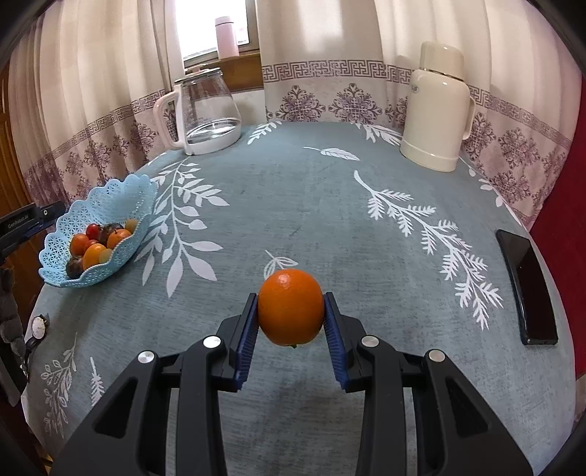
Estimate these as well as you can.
- If the orange at (289,298) and the kettle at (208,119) swapped places, would the orange at (289,298) end up farther from the camera than it is now?
= yes
- If a gradient fades the image to black at its top edge, which of the kettle or the orange at (289,298) would be dimmed more?
= the kettle
- Considering only the kettle and the orange at (289,298), is the kettle in the foreground or the background?
= the background
